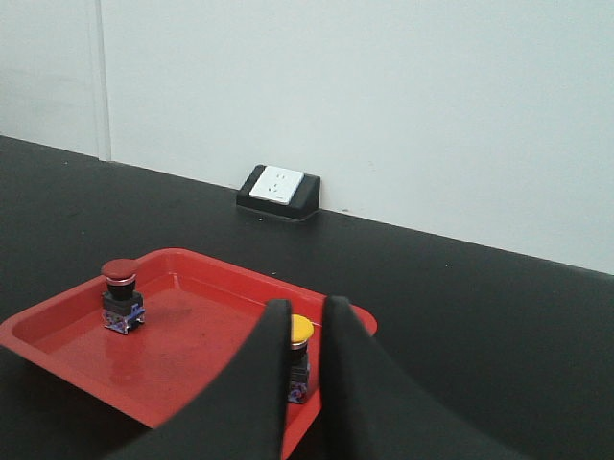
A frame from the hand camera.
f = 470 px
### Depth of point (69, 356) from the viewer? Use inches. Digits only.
19.3

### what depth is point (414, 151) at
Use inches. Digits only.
34.5

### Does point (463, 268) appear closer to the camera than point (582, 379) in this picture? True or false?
false

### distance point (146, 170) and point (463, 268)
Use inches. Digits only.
30.4

